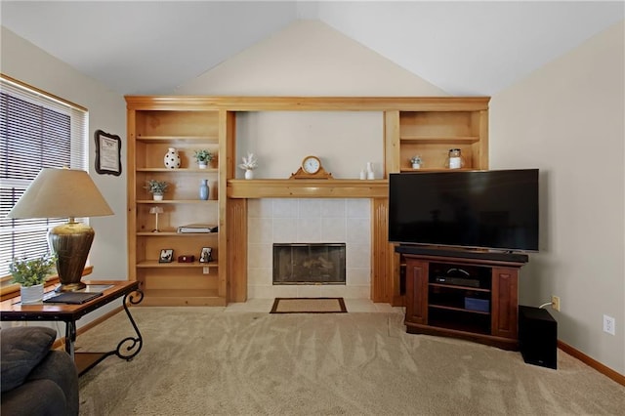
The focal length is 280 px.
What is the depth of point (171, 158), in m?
3.180
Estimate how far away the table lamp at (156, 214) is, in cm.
322.5
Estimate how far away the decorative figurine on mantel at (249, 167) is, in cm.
319.9
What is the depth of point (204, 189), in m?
3.191
